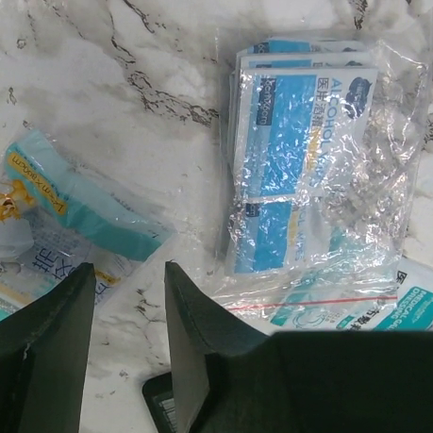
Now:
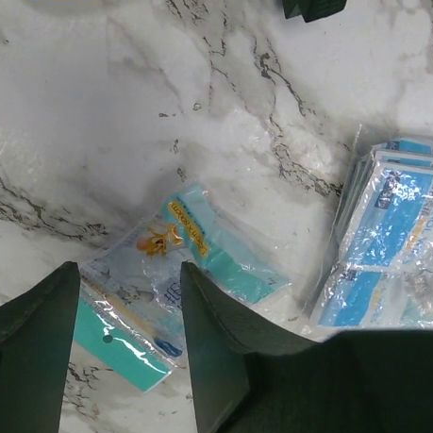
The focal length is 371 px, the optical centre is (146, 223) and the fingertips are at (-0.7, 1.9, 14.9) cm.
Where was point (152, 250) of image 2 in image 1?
[2, 213]
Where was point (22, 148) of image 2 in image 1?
out of view
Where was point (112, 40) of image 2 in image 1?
out of view
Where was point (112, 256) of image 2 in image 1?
out of view
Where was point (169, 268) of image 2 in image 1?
[28, 232]
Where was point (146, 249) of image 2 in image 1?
out of view
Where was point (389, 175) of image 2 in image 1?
[261, 84]
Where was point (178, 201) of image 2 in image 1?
[18, 152]
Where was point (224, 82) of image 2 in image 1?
[44, 7]
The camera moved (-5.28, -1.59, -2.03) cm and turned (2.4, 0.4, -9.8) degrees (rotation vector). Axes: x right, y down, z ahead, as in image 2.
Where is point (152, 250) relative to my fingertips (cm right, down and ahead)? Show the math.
Match in image 1: (2, 213)
Lens distortion: small
Corrected for the turn = (2, 213) rotated by (-2.4, -0.4, 9.8) degrees = (2, 204)
Shift in x = 2 - 152 = -150 px
Pixels from centre = 2 - 146 = -144 px
Depth = (focal length * move right - pixels from centre * move ahead) / shift = (371 * (-5.28) - (-144) * (-2.03)) / (-150) = (-1958.88 - 292.32) / (-150) = -2251.2 / (-150) = 15.0 cm
Right of the camera = (x - centre x) * depth / focal length = (152 - 146) * 15.0 / 371 = 0.2 cm
Down from the camera = (y - centre y) * depth / focal length = (250 - 223) * 15.0 / 371 = 1.1 cm
From the fingertips = (right, down, depth) - fingertips = (0.2, 1.1, 15.0) - (-0.7, 1.9, 14.9) = (0.9, -0.8, 0.1) cm
Is that point where the fingertips would close? maybe
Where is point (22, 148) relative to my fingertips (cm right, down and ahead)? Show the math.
Match in image 1: out of view, so can't triangulate
Depth by eye ≈ 14.9 cm
Right of the camera = (x - centre x) * depth / focal length = (22 - 146) * 14.9 / 371 = -5.0 cm
Down from the camera = (y - centre y) * depth / focal length = (148 - 223) * 14.9 / 371 = -3.0 cm
From the fingertips = (right, down, depth) - fingertips = (-5.0, -3.0, 14.9) - (-0.7, 1.9, 14.9) = (-4.3, -4.9, 0.0) cm
Is that point where the fingertips would close? no
